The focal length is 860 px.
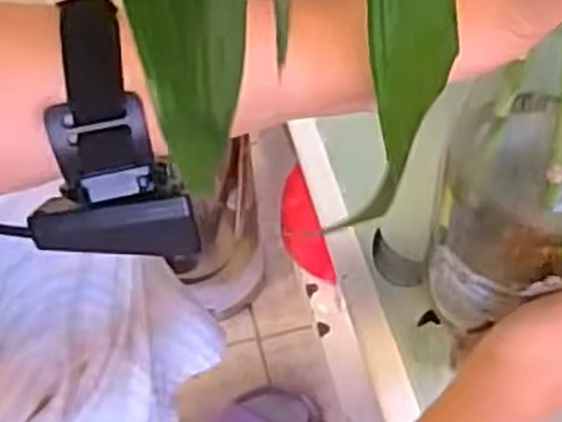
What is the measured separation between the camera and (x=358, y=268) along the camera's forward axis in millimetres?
535

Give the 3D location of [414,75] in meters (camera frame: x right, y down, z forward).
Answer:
(0.040, -0.040, 0.255)

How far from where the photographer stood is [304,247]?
835 mm

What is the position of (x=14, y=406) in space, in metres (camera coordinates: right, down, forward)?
(-0.155, 0.115, 0.509)

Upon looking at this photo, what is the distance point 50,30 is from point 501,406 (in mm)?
247

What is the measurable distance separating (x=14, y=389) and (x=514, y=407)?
0.936 feet

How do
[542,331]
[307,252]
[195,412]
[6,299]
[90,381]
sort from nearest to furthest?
[542,331] < [6,299] < [90,381] < [307,252] < [195,412]

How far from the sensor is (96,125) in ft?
1.072

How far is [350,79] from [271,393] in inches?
24.63

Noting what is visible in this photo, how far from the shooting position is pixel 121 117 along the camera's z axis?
0.327m

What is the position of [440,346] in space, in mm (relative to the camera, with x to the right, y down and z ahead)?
(97, 82, 510)

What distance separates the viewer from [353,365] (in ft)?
2.665

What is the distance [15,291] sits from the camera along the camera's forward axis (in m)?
0.469

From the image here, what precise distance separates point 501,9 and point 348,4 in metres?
0.058

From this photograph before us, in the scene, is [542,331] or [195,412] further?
[195,412]

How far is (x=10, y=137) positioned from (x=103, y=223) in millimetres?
59

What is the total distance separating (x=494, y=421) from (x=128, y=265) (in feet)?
0.800

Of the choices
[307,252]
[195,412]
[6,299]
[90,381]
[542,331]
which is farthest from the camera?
[195,412]

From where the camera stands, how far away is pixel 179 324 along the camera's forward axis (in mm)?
643

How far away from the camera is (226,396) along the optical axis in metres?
0.956

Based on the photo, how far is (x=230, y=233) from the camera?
941 millimetres

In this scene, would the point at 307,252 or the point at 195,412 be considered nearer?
the point at 307,252

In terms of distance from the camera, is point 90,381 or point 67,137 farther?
point 90,381
